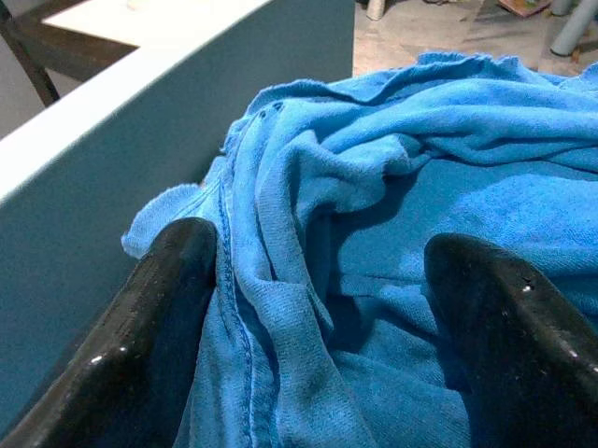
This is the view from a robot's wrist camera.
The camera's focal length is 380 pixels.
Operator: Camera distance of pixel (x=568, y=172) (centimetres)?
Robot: 12.0 centimetres
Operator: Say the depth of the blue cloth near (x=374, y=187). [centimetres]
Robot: 11.0 centimetres
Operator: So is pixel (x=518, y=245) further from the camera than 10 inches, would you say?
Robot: No
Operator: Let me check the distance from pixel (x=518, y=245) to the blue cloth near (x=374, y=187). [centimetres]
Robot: 4.4 centimetres
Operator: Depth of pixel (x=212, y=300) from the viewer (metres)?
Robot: 0.091 metres
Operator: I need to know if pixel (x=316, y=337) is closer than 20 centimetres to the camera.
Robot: Yes
